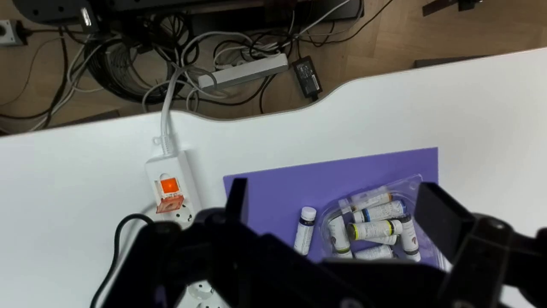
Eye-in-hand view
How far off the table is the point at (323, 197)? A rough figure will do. 0cm
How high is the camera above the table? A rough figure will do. 45cm
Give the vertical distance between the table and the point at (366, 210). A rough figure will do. 2cm
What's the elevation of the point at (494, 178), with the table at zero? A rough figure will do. 0cm
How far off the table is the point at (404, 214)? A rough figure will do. 2cm
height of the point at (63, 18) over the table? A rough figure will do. 4cm
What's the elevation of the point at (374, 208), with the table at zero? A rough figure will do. 2cm
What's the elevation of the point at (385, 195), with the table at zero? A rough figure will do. 2cm
